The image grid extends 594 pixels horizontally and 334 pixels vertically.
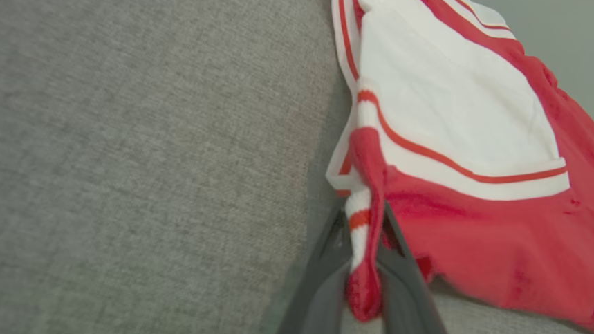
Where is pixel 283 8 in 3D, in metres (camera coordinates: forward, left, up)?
(0.160, 0.005, 0.073)

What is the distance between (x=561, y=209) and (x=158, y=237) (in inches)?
7.84

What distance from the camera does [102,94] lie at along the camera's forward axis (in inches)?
4.24

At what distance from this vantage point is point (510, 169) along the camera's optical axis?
0.491 ft

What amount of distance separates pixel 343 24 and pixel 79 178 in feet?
0.413

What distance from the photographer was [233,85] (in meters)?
0.127

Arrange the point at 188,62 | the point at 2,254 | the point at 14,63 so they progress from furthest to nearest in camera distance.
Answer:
the point at 188,62, the point at 14,63, the point at 2,254

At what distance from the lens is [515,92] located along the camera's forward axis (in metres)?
0.176

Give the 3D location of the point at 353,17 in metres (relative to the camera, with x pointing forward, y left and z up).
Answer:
(0.164, -0.028, 0.073)

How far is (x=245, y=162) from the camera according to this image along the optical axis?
0.114 metres

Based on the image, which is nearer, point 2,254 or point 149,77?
point 2,254

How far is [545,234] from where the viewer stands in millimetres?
143

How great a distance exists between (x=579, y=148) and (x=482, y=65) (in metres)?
0.140

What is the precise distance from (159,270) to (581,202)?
235 millimetres

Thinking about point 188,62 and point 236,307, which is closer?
point 236,307

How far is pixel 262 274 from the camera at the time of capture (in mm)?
100

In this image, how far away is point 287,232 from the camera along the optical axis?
10.9 centimetres

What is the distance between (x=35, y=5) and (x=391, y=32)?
0.134m

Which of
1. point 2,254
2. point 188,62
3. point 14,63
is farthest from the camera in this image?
point 188,62

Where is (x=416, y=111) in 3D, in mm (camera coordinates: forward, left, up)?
(140, -52, 24)

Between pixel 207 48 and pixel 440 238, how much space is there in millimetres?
111

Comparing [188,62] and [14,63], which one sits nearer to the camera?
[14,63]

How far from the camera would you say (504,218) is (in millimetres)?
137
